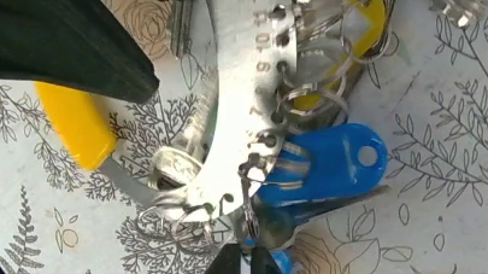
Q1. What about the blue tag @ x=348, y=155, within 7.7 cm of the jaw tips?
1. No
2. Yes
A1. 2. Yes

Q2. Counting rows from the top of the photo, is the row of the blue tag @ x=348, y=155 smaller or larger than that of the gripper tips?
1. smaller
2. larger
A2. 1. smaller

